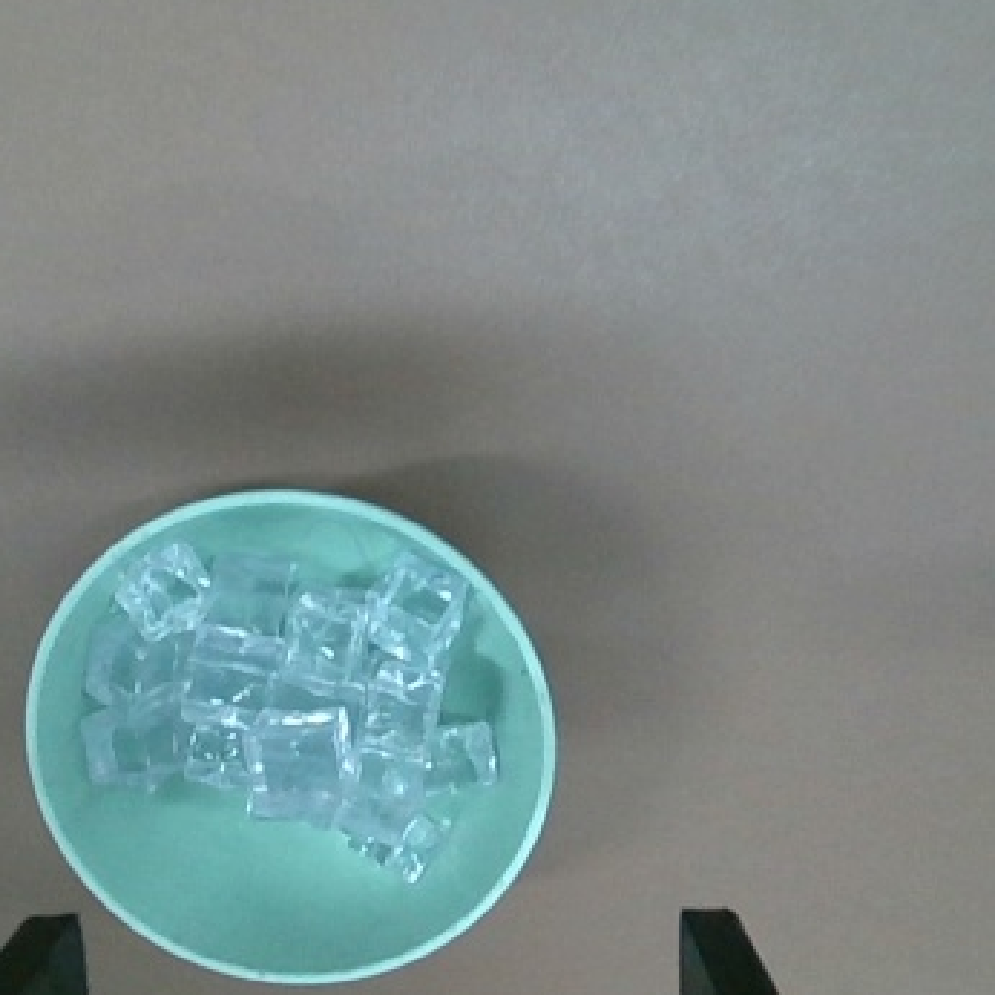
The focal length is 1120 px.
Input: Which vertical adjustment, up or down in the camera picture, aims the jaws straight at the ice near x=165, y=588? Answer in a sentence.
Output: Shift up.
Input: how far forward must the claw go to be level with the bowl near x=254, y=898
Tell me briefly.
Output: 0.143 metres from the fingertips.
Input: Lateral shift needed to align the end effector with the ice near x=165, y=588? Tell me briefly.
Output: 0.065 metres left.
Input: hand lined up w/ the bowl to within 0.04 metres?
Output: no
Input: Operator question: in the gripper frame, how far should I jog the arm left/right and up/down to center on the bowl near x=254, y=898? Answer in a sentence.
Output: It's 0.044 metres left and 0.059 metres down.
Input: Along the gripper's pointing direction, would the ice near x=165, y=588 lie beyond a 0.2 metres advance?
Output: no
